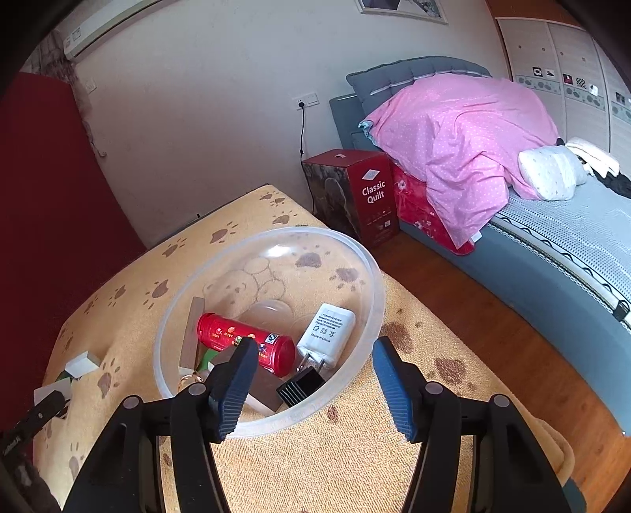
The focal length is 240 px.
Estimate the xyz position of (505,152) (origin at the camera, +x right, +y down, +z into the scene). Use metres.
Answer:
(0.745, -0.499, 0.646)

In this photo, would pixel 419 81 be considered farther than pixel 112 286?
Yes

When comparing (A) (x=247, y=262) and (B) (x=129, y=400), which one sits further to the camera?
(A) (x=247, y=262)

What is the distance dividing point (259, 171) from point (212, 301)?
1.407 meters

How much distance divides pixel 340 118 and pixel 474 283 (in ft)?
4.328

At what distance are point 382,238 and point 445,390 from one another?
1.371 metres

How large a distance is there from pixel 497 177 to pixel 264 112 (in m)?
1.353

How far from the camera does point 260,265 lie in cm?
30.0

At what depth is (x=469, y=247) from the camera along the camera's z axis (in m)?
0.919

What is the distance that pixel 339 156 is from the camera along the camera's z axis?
1281mm

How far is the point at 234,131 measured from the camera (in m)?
1.259

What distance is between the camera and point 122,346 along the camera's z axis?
26.0 cm

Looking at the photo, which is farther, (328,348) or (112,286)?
(112,286)

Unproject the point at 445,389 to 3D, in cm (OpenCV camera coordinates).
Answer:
(4.6, 4.0, 7.2)

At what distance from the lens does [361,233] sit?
129.8 cm

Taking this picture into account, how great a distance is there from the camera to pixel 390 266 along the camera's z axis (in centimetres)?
124.5

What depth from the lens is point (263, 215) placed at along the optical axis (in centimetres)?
41.5

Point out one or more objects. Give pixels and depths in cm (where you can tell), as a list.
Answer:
- red curtain (47, 197)
- white power adapter (325, 334): 17.4 cm
- pink quilt (453, 138): 74.2 cm
- bowl (370, 276): 19.0 cm
- red can (247, 332)
- wooden floor (473, 316): 87.1 cm
